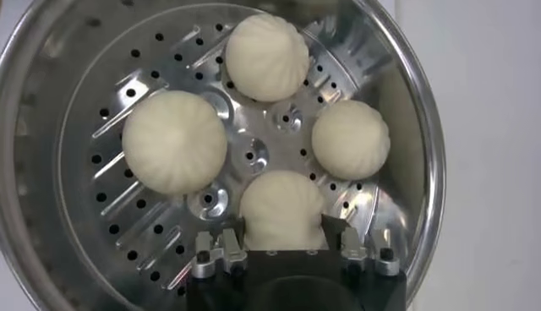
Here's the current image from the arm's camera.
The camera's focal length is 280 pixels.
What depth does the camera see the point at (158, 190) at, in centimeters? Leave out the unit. 20.5
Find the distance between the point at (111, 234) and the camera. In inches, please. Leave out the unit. 8.1
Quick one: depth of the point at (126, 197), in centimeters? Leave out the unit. 21.4
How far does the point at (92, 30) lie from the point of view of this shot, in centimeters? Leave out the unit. 19.7
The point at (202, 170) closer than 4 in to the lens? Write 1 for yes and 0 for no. 0
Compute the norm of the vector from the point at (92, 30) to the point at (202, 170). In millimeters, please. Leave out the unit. 126
